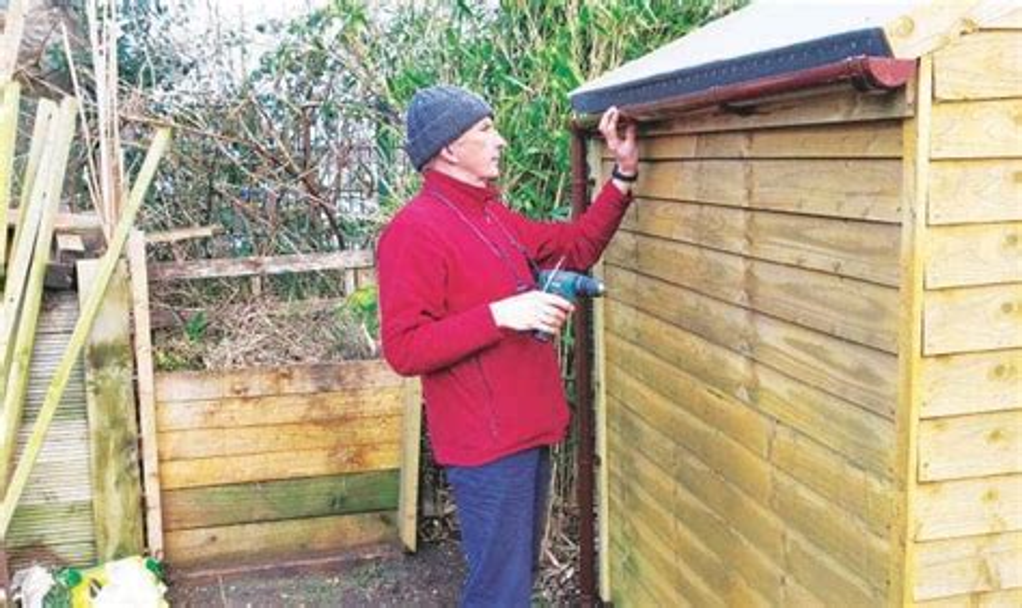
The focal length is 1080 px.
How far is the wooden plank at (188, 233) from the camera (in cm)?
503.1
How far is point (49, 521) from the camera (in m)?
4.30
